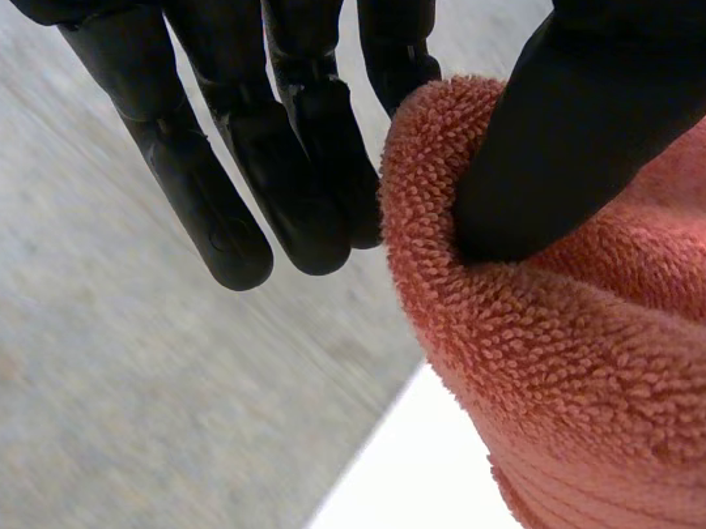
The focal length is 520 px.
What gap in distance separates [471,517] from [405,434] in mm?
224

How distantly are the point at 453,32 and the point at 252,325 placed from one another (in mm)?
640

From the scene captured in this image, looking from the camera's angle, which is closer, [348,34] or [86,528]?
[86,528]

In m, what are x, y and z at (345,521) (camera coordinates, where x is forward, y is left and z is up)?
(0.579, 0.008, -0.296)

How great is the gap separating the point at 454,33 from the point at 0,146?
731mm

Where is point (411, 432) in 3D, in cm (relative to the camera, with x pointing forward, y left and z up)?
(61.7, -7.1, -20.6)

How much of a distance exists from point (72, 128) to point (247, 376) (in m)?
0.392

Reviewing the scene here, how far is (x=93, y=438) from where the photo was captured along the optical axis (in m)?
0.606

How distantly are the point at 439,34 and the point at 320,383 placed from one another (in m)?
0.646

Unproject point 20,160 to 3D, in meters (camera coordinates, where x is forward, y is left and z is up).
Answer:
(0.649, 0.408, 0.128)

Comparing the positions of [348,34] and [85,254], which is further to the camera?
[348,34]

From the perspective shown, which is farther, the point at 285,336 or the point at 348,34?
the point at 348,34

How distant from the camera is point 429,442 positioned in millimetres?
558

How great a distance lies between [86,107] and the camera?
0.690 m

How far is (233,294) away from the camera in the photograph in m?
0.698

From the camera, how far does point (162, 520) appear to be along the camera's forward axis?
61.0 cm

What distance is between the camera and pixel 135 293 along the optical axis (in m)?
0.658

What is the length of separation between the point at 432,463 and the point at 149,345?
374mm

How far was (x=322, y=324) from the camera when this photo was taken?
0.730 m

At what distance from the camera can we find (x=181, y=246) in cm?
69.0

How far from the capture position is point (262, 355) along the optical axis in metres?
0.693
